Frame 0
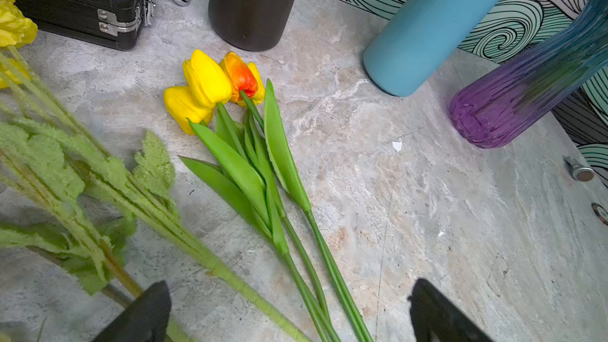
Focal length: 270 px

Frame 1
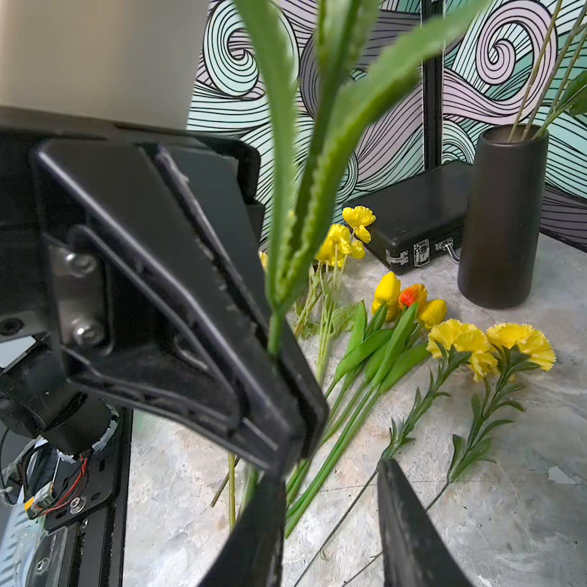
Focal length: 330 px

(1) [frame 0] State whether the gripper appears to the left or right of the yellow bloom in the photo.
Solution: right
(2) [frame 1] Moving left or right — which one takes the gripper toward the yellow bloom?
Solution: right
